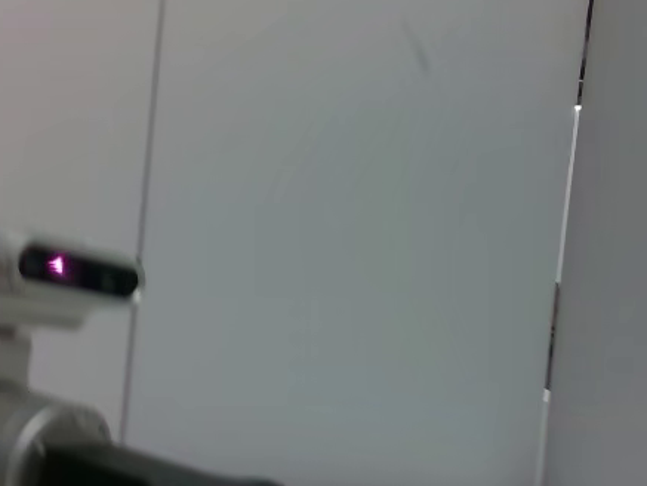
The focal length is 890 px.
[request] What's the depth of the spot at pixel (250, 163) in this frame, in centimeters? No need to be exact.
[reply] 87 centimeters.
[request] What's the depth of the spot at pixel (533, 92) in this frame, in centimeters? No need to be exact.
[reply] 94 centimeters.
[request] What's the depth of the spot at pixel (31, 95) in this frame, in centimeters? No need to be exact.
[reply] 81 centimeters.
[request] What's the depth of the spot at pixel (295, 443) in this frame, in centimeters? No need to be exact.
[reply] 91 centimeters.
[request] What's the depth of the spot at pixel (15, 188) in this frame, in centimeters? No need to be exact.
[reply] 82 centimeters.
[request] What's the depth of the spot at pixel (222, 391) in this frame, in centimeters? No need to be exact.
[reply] 88 centimeters.
